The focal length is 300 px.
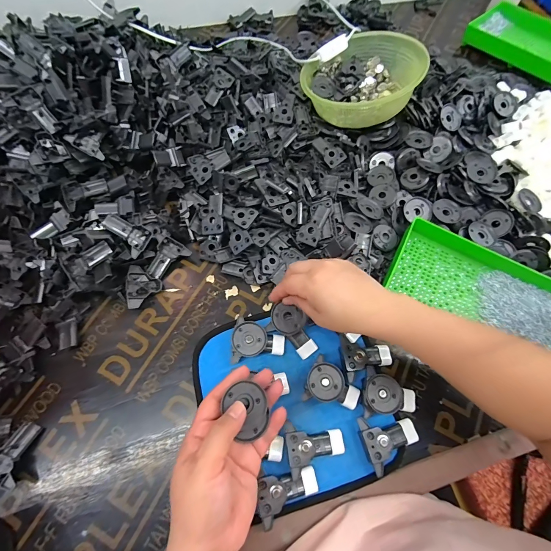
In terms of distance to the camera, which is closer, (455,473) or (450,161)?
(455,473)

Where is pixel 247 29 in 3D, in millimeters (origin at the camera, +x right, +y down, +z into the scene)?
(-61, -529, 648)

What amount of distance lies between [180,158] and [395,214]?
34.2 centimetres

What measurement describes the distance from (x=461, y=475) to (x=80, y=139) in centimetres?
66.7

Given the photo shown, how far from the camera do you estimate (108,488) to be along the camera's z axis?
12.91 inches

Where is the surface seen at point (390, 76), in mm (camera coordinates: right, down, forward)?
(203, -351, 530)

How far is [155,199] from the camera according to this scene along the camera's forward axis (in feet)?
1.536

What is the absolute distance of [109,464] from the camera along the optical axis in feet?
1.107

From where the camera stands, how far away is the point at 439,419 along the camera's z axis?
14.51 inches

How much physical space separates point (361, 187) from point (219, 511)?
45.6 centimetres

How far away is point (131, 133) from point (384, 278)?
433 mm

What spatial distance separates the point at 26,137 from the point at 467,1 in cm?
102.4

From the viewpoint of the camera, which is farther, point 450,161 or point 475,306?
point 450,161

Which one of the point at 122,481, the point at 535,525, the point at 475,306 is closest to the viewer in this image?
the point at 122,481

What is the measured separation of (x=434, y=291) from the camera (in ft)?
1.372

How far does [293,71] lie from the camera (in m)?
0.536

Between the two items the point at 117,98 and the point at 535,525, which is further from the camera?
the point at 535,525

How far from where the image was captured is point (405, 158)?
485 millimetres

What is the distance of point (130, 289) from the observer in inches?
15.82

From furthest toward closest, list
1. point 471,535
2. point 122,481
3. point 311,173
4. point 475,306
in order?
point 311,173
point 475,306
point 122,481
point 471,535

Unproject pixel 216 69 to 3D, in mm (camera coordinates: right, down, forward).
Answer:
(-98, -340, 495)

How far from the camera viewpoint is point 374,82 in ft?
1.729

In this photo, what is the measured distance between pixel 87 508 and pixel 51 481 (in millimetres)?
49
